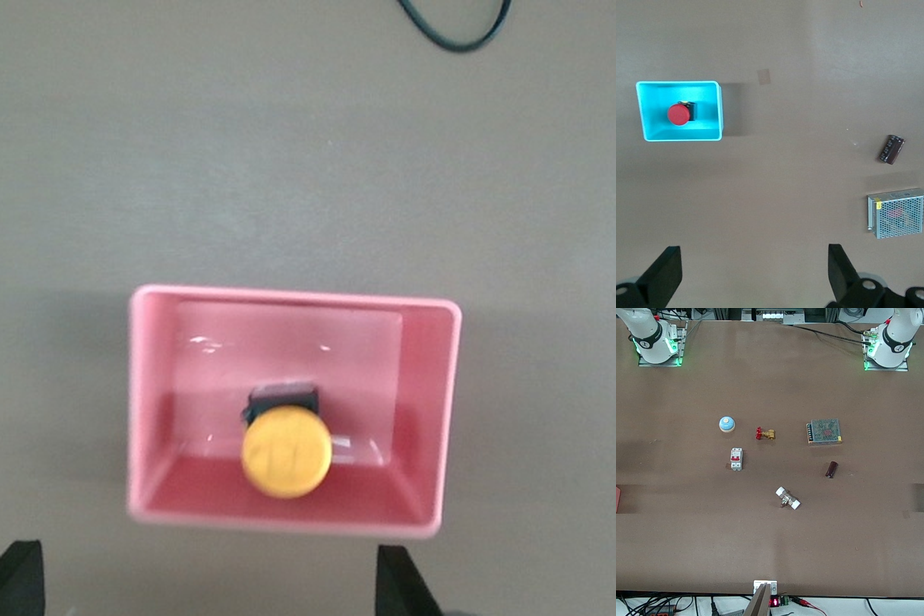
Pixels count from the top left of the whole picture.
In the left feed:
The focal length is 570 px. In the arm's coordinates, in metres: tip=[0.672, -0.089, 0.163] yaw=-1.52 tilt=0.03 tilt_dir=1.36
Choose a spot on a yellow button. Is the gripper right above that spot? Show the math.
Yellow button: at (286, 452)
Going straight down, the gripper lands at: (239, 426)
Offset right in the picture ≈ 0.023 m
Offset up in the picture ≈ 0.008 m (measured parallel to the ground, though from here the point appears below the landing spot)
Picture right, in the arm's axes = (cos(yaw), sin(yaw)) = (cos(-1.52), sin(-1.52)) = (0.051, -0.999)
Picture up, in the arm's axes = (-sin(yaw), cos(yaw)) = (0.999, 0.051)
Move = offset right · picture right + offset up · picture up = 0.023 · (0.051, -0.999) + 0.008 · (0.999, 0.051) = (0.009, -0.023) m
New position = tip + move = (0.672, -0.089) + (0.009, -0.023) = (0.681, -0.112) m
Distance to move = √(0.009² + (-0.023)²) = 0.025 m
Lined up (within 0.02 m)? 0.025 ≥ 0.02, so no
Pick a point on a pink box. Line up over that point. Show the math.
Pink box: at (373, 373)
Going straight down, the gripper lands at: (239, 426)
Offset right in the picture ≈ 0.077 m
Offset up in the picture ≈ 0.030 m
Picture right, in the arm's axes = (cos(yaw), sin(yaw)) = (cos(-1.52), sin(-1.52)) = (0.051, -0.999)
Picture up, in the arm's axes = (-sin(yaw), cos(yaw)) = (0.999, 0.051)
Move = offset right · picture right + offset up · picture up = 0.077 · (0.051, -0.999) + 0.030 · (0.999, 0.051) = (0.034, -0.075) m
New position = tip + move = (0.672, -0.089) + (0.034, -0.075) = (0.706, -0.164) m
Distance to move = √(0.034² + (-0.075)²) = 0.082 m
Lined up before moving (within 0.02 m)? 0.082 ≥ 0.02, so no
